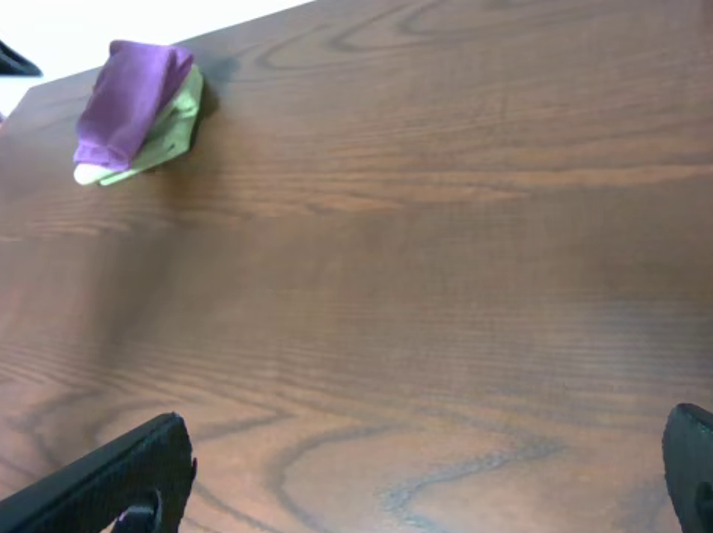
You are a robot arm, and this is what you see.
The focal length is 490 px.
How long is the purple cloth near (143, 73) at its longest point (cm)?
15.0 cm.
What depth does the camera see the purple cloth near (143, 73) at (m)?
0.549 m.
